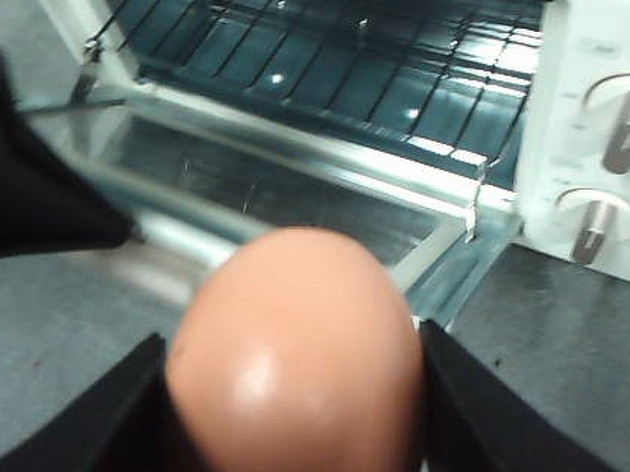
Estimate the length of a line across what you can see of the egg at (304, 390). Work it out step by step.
Physical size ≈ 3.8 cm
Edge pixels: (167, 390), (422, 390)
Size in pixels = 422 - 167 = 255 px
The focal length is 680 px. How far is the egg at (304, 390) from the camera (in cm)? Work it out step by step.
Distance from the camera = focal length × physical size / size in pixels = 680 × 3.8 / 255 = 10.1 cm
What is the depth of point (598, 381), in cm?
34.9
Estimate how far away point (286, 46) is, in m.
0.487
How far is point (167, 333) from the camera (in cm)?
40.7
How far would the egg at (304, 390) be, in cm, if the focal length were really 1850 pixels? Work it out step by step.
Distance from the camera = focal length × physical size / size in pixels = 1850 × 3.8 / 255 = 27.6 cm
